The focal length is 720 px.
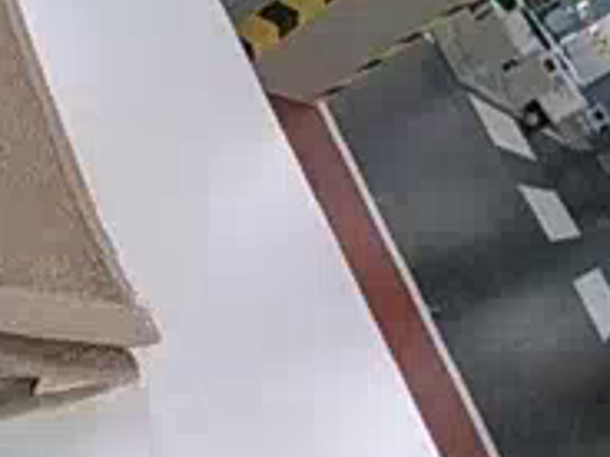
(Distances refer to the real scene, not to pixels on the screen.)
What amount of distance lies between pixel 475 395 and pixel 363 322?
285.3cm

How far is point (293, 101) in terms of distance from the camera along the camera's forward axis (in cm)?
303.0

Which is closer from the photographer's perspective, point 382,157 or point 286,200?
point 286,200

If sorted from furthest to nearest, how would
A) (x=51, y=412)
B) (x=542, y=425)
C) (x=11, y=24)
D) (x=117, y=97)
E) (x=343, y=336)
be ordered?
(x=542, y=425) → (x=343, y=336) → (x=117, y=97) → (x=11, y=24) → (x=51, y=412)

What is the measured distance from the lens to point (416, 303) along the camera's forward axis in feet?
10.15

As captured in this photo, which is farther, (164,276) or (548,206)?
(548,206)

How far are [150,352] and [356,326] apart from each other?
0.20 meters

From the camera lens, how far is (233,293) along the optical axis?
39.2 cm

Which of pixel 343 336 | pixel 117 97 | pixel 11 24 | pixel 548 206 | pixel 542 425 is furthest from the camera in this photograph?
pixel 548 206

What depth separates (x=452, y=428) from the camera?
279.2 cm

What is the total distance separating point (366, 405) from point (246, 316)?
10.8 cm

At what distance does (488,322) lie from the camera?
382.7 centimetres

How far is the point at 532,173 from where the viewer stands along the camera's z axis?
288.28 inches

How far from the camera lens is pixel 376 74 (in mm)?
4446

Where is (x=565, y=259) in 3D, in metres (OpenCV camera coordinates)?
(2.207, 0.272, 6.452)

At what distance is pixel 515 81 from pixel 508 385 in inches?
187.67

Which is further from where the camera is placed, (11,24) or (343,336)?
(343,336)

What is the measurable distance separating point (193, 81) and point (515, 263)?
4759 millimetres

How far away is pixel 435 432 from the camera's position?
2.67 metres

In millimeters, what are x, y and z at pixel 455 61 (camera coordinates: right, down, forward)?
(1367, -1546, 6825)

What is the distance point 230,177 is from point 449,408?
259.1 centimetres

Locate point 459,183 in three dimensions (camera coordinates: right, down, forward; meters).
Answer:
(0.980, -0.289, 4.802)

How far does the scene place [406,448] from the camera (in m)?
0.47
